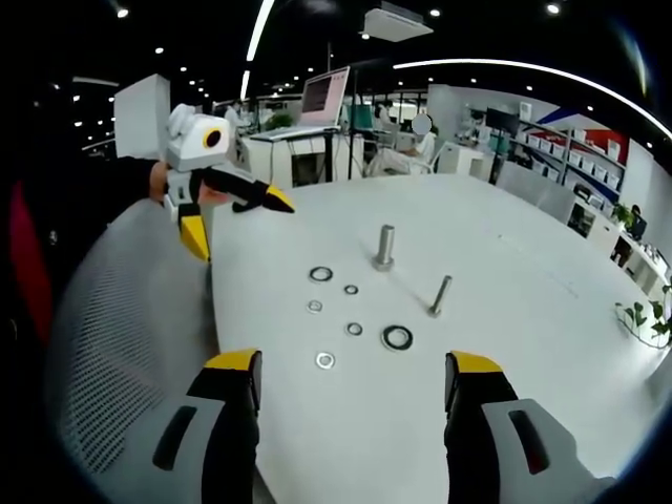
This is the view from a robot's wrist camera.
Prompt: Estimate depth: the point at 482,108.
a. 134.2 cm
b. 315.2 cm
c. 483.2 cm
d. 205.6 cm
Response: b

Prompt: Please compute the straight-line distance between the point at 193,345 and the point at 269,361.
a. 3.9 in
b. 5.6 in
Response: a

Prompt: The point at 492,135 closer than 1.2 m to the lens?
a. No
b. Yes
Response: a

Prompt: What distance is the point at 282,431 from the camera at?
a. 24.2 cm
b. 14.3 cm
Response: b

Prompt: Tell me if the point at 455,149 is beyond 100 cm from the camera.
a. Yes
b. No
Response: a

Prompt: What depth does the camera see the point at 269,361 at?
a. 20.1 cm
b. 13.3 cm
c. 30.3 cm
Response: a

